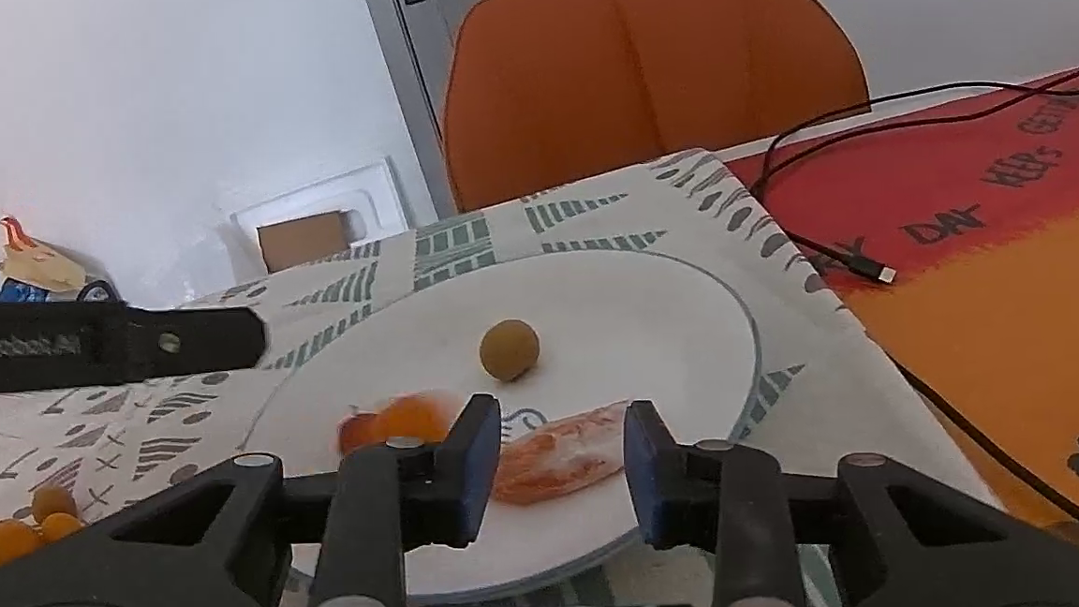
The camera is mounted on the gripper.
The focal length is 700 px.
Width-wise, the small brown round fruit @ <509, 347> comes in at 2.8 cm.
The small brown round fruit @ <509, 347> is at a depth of 30.7 cm.
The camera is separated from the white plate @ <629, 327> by 30.1 cm.
